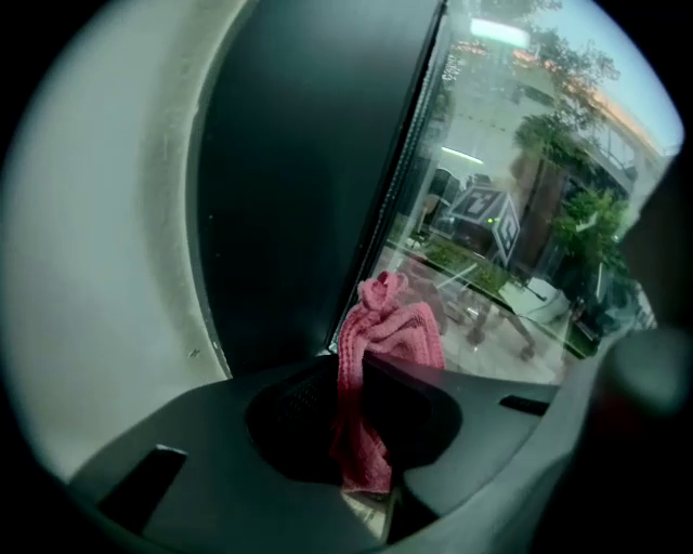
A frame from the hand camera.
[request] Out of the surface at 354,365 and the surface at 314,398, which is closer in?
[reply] surface at 314,398
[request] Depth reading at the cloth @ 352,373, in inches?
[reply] 3.6
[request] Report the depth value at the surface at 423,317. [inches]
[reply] 4.0
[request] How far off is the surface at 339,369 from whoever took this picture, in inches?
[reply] 3.7
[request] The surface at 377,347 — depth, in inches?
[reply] 3.9
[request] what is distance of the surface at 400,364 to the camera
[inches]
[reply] 3.2
